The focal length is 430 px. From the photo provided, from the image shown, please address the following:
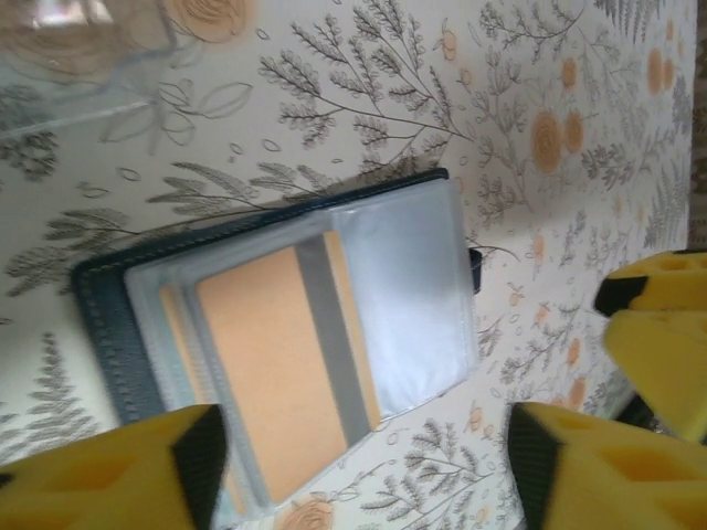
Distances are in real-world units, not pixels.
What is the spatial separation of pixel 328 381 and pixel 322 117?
0.10m

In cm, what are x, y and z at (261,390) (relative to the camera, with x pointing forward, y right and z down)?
(14.3, -3.2, 4.2)

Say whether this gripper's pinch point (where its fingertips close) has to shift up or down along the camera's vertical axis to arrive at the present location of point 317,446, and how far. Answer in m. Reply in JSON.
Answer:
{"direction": "down", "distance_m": 0.034}

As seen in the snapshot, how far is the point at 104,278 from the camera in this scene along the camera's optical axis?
11.7cm

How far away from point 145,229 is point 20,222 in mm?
29

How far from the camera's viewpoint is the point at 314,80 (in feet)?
0.52

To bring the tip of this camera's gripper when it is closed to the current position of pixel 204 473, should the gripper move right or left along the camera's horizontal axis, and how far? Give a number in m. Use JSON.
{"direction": "left", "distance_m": 0.032}

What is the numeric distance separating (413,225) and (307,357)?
0.07 metres

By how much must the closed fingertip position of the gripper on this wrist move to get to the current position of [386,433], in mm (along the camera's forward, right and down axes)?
(108, 12, 45)

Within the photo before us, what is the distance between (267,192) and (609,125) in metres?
0.31

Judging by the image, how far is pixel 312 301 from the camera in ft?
0.50

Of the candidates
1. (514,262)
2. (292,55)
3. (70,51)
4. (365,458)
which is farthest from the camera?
(514,262)

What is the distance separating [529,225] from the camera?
0.27 meters

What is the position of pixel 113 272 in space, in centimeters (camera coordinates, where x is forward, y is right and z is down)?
(11.8, -6.7, 0.2)

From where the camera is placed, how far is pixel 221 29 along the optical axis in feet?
0.45

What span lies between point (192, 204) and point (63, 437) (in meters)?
0.07

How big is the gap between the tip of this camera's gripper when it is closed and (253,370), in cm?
5.9

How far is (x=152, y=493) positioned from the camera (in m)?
0.07

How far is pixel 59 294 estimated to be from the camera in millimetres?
114

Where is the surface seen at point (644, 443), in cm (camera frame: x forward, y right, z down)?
(7.0, 4.7, 2.9)

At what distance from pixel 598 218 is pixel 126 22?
33.8 cm

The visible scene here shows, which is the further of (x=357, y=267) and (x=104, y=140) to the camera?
(x=357, y=267)

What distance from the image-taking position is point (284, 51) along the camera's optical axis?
151mm

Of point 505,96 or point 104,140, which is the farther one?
point 505,96

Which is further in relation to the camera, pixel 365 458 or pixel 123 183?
pixel 365 458

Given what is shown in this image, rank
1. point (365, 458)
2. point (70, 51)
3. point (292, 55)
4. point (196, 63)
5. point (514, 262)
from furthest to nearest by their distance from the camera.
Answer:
1. point (514, 262)
2. point (365, 458)
3. point (292, 55)
4. point (196, 63)
5. point (70, 51)

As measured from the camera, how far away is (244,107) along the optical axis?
143mm
